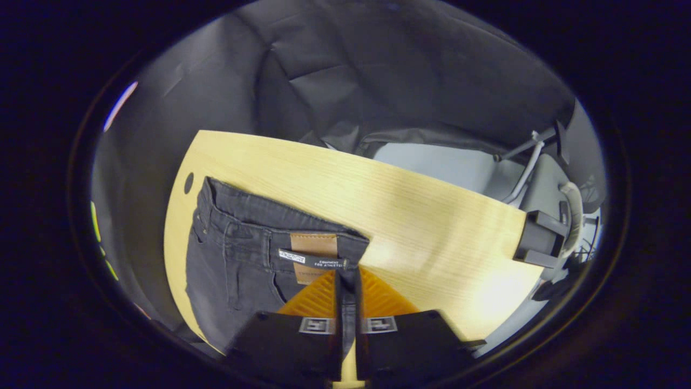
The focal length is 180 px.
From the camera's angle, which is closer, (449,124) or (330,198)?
(330,198)

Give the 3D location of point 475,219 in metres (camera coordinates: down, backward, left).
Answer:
(0.022, -0.131, -0.123)

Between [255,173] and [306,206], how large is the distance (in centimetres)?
10.5

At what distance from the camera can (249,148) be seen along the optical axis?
230 millimetres

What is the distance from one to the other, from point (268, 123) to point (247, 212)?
1.899 feet

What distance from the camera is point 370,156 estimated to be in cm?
98.2

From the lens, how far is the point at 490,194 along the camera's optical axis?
81.2 centimetres

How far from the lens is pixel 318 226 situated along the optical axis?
159 mm

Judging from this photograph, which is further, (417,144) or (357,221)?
(417,144)

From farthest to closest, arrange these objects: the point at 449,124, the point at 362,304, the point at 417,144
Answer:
the point at 417,144 → the point at 449,124 → the point at 362,304

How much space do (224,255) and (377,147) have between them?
3.224ft

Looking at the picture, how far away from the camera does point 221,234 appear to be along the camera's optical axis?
0.573 feet

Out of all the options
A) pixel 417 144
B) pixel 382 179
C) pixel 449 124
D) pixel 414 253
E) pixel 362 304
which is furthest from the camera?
pixel 417 144

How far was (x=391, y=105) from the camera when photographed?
27.69 inches

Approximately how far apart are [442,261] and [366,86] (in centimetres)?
78.4

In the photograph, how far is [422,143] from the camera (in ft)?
3.003

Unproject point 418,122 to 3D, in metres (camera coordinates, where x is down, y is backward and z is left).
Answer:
(-0.472, -0.800, -0.391)

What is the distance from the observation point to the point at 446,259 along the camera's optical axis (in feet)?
0.429

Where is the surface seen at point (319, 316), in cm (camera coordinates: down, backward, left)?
(7.3, -7.3, 1.5)

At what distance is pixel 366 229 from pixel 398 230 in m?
0.029

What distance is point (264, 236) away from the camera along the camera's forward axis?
6.32 inches

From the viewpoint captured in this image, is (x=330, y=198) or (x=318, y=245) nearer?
(x=318, y=245)

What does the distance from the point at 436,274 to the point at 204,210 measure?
0.316 metres
